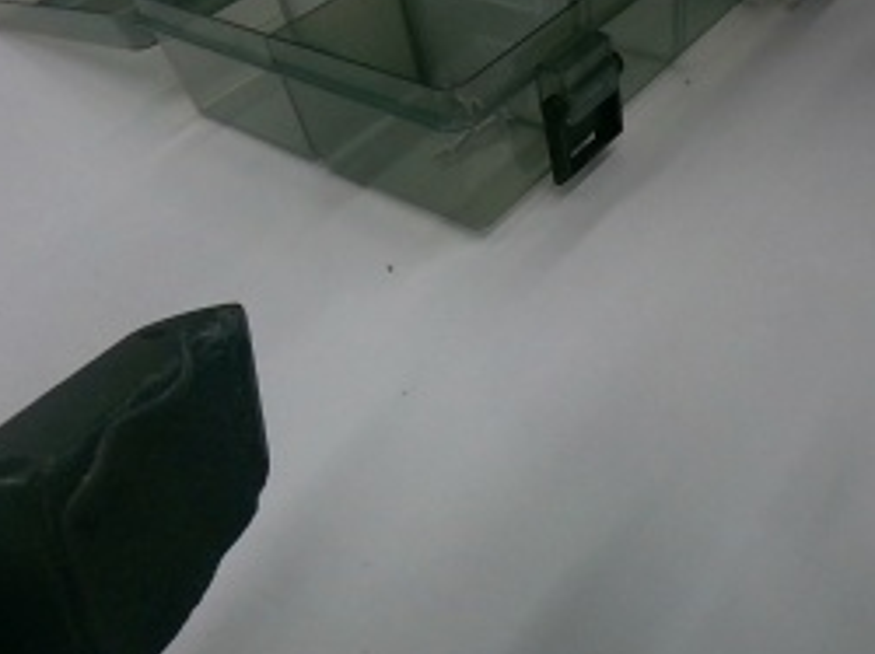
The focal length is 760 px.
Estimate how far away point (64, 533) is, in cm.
6.2
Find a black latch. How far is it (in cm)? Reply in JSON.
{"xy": [579, 75], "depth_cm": 18.3}
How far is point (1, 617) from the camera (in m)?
0.063
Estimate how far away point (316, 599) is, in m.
0.137
